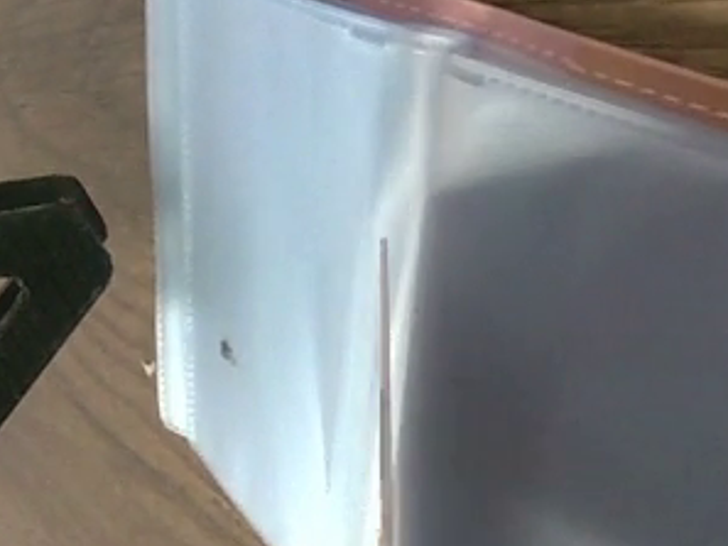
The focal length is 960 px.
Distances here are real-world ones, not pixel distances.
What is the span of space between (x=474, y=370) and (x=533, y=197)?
2.4cm

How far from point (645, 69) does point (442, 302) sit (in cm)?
3.8

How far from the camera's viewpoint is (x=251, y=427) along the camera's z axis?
6.68 inches

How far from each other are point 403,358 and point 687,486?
0.147 ft

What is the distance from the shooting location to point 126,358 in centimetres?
24.9

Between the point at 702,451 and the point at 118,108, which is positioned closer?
the point at 702,451

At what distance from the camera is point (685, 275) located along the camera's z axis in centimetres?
9.4

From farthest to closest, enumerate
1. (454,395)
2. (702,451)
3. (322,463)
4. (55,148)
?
(55,148) > (322,463) > (454,395) > (702,451)

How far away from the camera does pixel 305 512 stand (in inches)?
6.31

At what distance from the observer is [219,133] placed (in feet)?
0.523

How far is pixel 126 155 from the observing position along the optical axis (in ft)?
0.736

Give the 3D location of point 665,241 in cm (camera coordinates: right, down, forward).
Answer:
(3.0, -0.3, 9.5)

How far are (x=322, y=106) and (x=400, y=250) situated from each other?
0.024 meters

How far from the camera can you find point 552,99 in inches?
4.10

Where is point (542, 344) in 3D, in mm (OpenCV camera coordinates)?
(21, 8, 110)

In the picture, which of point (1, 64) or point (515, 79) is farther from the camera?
point (1, 64)

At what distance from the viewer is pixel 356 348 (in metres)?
0.139

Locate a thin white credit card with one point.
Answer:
[386,446]
